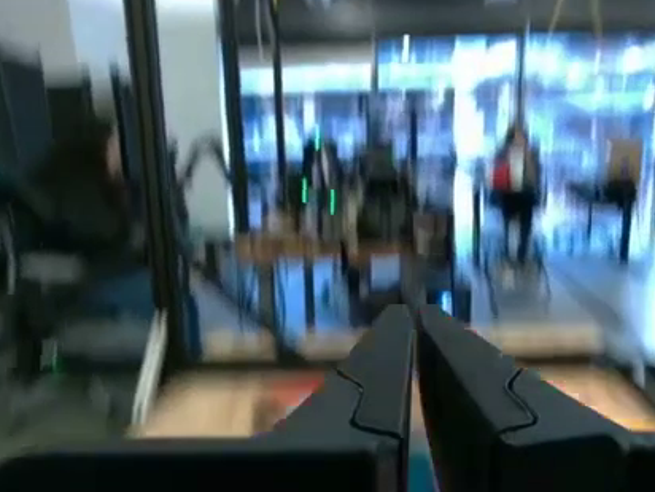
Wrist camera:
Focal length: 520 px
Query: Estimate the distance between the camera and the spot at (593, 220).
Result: 13.1 ft
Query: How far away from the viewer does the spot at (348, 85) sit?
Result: 11.5 ft
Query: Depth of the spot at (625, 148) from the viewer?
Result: 12.5 ft
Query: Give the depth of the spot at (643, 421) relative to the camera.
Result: 2.2 ft
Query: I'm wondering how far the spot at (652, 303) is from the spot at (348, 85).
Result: 8.6 ft
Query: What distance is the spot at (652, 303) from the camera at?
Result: 11.4 ft
